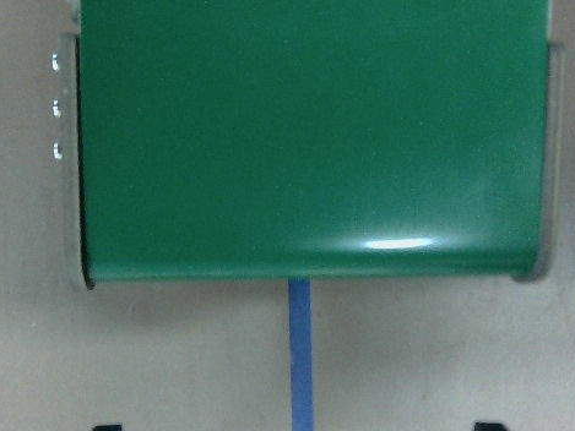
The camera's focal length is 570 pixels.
**Does the spot at (406, 383) lie beyond 10 centimetres of the camera? (yes/no)**
Yes.

**How far from the spot at (406, 383) is the spot at (465, 205)? Roughly is fine.**
11 centimetres.

**From where the camera sits, does the spot at (471, 183) lie nearer than the spot at (525, 342)? (yes/no)**
Yes.

**What's the camera depth reading for the spot at (93, 141)? Roughly is fine.**
18 centimetres.

**what depth is the spot at (242, 389) at
Roughly is fine.**
26 centimetres.

